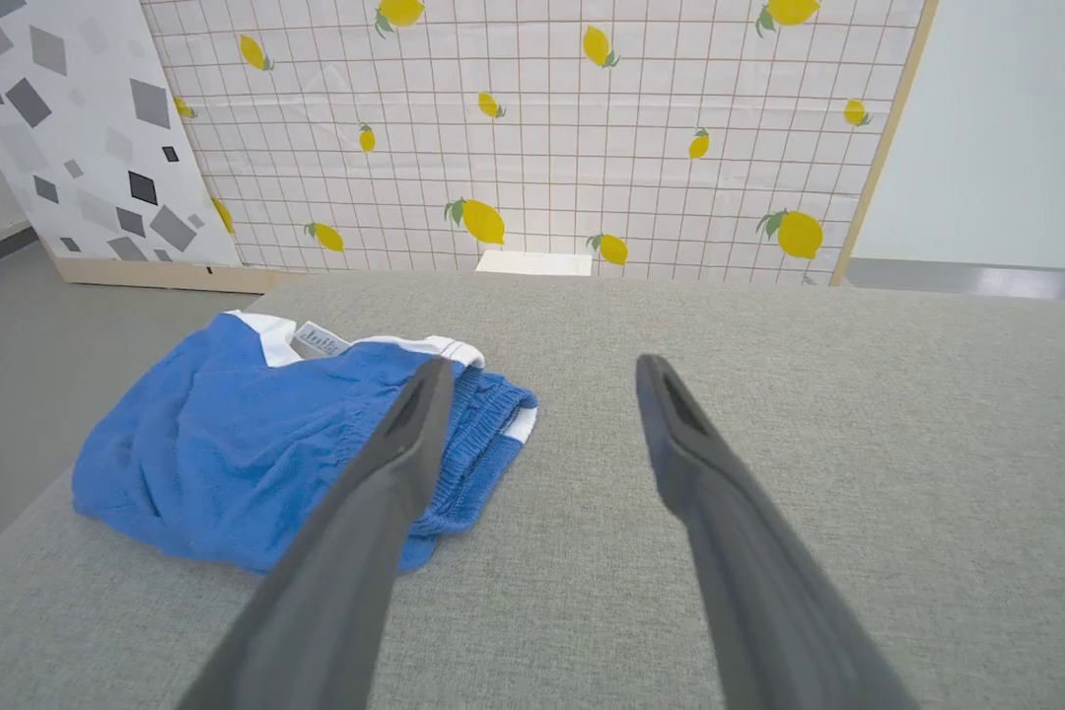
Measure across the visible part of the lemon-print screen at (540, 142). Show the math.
Real size: about 126.7 cm
Edge pixels: (190, 142), (889, 142)
Apparent size = 889 - 190 = 699 px
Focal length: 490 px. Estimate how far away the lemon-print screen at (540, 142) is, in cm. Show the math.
Depth = focal length * real size / apparent size = 490 * 126.7 / 699 = 88.8 cm
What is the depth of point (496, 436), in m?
0.27
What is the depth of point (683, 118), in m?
0.80
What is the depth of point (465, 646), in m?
0.19
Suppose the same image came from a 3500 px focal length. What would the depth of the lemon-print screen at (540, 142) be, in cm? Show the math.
Depth = focal length * real size / apparent size = 3500 * 126.7 / 699 = 634.4 cm
